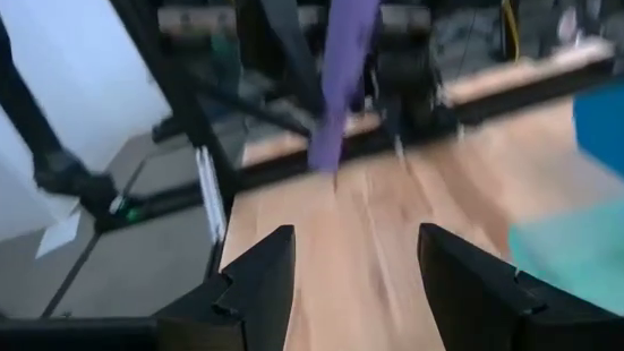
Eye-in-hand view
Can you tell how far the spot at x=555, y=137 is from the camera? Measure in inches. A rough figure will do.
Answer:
21in
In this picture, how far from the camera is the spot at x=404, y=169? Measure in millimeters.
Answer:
586mm
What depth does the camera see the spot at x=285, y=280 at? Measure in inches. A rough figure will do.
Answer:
4in
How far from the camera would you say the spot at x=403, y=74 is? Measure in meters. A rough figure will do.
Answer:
0.56m
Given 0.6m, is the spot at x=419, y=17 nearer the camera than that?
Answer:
yes
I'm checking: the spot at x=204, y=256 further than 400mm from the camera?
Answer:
yes
